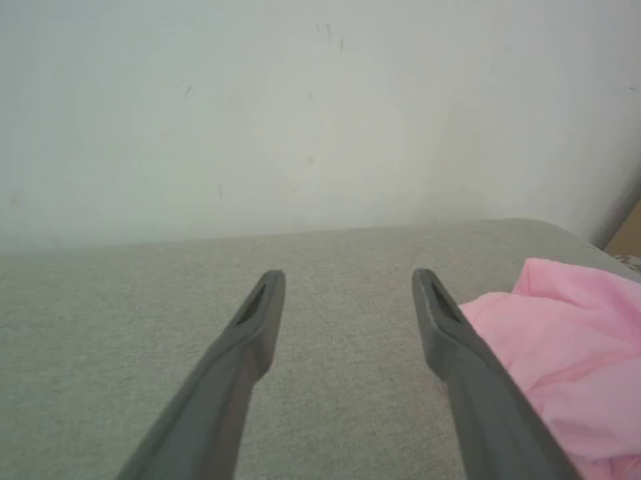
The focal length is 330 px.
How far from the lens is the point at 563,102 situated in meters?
0.55

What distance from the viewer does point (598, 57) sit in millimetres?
514

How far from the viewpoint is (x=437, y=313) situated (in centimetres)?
8.0

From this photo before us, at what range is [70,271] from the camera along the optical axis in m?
0.30

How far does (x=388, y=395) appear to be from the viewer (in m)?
0.21

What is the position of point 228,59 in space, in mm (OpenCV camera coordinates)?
(-105, -206, 380)

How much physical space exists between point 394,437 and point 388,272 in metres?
0.17

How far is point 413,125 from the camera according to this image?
493 mm

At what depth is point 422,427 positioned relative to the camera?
191 millimetres

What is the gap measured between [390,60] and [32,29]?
0.38 meters

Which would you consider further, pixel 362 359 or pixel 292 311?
pixel 292 311

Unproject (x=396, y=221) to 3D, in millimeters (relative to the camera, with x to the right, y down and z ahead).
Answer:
(140, -34, 598)

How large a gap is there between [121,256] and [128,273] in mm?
35

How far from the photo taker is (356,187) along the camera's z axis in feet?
1.74

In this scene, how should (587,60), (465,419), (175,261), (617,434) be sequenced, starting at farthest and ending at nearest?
(587,60), (175,261), (617,434), (465,419)

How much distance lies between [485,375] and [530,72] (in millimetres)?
612

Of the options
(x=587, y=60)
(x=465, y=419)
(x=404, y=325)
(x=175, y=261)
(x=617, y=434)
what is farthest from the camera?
(x=587, y=60)

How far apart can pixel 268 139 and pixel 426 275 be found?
0.39m

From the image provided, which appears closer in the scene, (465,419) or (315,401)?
(465,419)

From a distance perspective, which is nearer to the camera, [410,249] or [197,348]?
[197,348]

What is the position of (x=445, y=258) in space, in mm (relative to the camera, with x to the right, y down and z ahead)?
(141, 21, 361)

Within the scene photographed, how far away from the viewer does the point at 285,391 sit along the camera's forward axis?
20.6 centimetres

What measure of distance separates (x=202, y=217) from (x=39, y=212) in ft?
0.60
